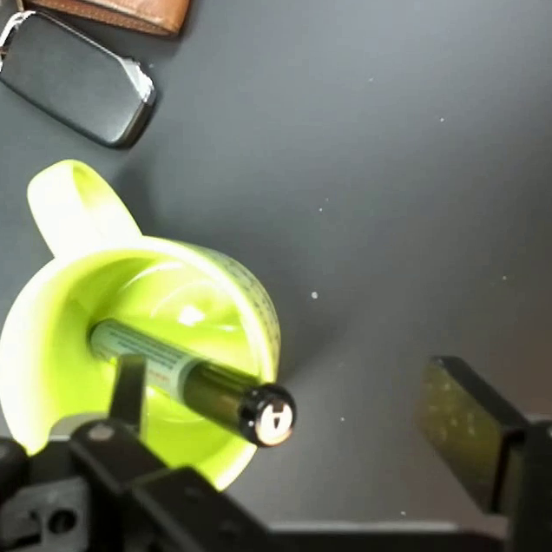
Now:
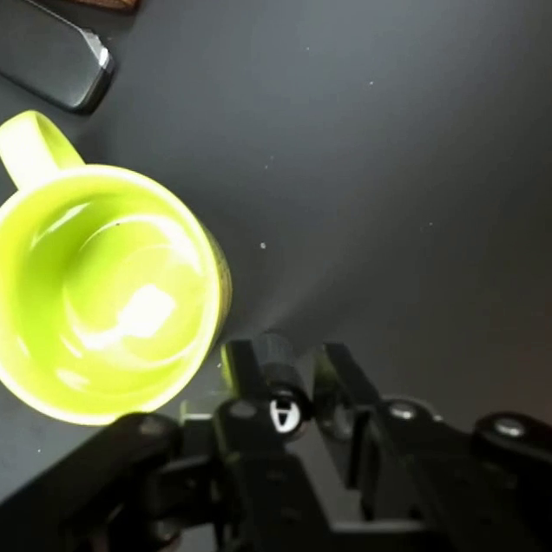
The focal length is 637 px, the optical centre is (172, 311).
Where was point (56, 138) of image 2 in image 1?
[94, 183]
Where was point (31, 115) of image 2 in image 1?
[67, 164]
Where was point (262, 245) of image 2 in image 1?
[314, 294]
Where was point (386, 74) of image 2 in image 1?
[462, 109]
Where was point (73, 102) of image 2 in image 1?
[111, 137]
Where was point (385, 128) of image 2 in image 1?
[458, 169]
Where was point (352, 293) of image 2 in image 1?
[413, 351]
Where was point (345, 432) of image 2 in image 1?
on the gripper
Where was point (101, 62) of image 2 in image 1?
[141, 95]
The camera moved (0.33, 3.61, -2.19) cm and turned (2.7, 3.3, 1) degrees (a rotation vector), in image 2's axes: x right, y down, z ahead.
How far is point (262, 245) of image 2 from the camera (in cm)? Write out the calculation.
In image 1: (314, 294)
Lens distortion: small
With the camera's turn undone = (314, 294) rotated by (-2.7, -3.3, -1) degrees = (276, 322)
Shift in y = 322 − 245 = 77 px
Pixels from centre = 322 − 311 = 11 px
Depth = (focal length × move down − pixels from centre × move ahead) / shift = (637 × 3.61 − 11 × (-2.19)) / 77 = (2299.57 − (-24.09)) / 77 = 2323.66 / 77 = 30.2 cm
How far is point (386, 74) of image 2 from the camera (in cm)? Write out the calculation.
In image 1: (462, 109)
Lens distortion: small
With the camera's turn undone = (462, 109) rotated by (-2.7, -3.3, -1) degrees = (412, 141)
Shift in y = 141 − 74 = 67 px
Pixels from centre = 141 − 311 = -170 px
Depth = (focal length × move down − pixels from centre × move ahead) / shift = (637 × 3.61 − (-170) × (-2.19)) / 67 = (2299.57 − 372.3) / 67 = 1927.27 / 67 = 28.8 cm
